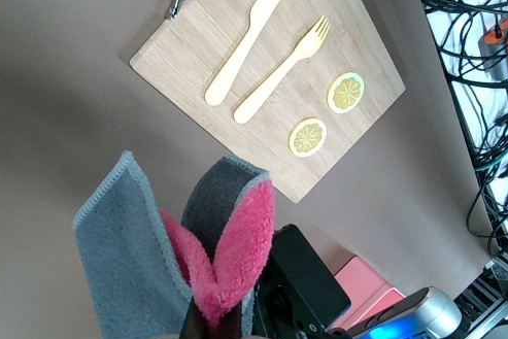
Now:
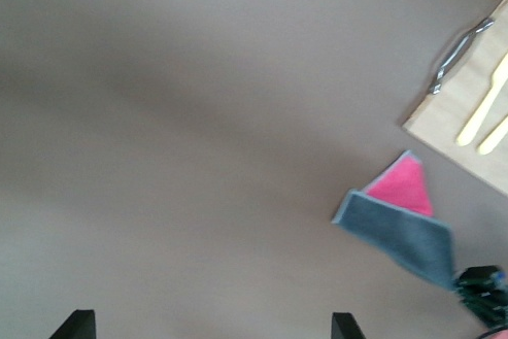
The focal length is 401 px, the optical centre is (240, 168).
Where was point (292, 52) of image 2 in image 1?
out of view
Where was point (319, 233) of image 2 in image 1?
[0, 213]
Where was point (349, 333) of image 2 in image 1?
on the gripper
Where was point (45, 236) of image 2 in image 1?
out of view
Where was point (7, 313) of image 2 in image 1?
out of view
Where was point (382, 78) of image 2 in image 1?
out of view
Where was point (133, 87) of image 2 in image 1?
out of view
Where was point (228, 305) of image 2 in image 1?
out of view
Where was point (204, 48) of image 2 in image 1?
out of view
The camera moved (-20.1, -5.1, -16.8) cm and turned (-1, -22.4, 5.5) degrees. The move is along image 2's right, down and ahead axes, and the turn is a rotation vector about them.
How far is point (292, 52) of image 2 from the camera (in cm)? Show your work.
Match in image 1: out of view, so can't triangulate
Depth by eye ~ 49.7 cm
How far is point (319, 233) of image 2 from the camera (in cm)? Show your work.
Match in image 1: (0, 213)
Lens distortion: small
Without the rotation = (0, 213) rotated by (1, 22.4, -5.5) degrees = (184, 213)
Shift in x = 184 - 319 = -135 px
Pixels from centre = 184 - 240 = -56 px
Depth = (focal length * move right - pixels from centre * move ahead) / shift = (401 * (-20.1) - (-56) * (-16.8)) / (-135) = (-8060.1 - 940.8) / (-135) = -9000.9 / (-135) = 66.7 cm
